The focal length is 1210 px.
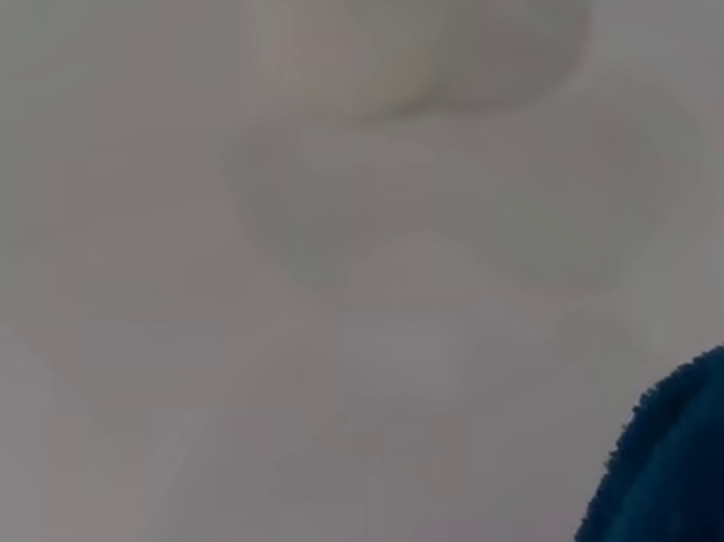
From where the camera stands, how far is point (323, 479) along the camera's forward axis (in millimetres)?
249

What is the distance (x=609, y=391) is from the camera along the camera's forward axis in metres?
0.26

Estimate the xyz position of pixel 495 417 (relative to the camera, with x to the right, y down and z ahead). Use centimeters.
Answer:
(2.8, 3.1, 25.8)

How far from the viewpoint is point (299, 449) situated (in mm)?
252

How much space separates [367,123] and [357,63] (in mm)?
20

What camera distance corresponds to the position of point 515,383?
262 millimetres

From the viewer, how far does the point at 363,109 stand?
0.30 m

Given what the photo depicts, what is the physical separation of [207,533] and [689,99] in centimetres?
16.4

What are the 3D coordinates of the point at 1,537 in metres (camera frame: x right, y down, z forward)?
(-0.068, 0.050, 0.241)

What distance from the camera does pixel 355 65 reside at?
28.4cm

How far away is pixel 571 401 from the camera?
260 mm

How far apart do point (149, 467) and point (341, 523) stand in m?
0.04

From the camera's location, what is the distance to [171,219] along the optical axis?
282mm

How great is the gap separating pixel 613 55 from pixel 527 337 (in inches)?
3.60

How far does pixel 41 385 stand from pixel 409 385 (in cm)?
7.5

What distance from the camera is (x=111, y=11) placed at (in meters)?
0.32

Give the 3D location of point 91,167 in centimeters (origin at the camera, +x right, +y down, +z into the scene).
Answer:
(-6.2, -2.4, 28.9)

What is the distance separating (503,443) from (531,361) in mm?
21
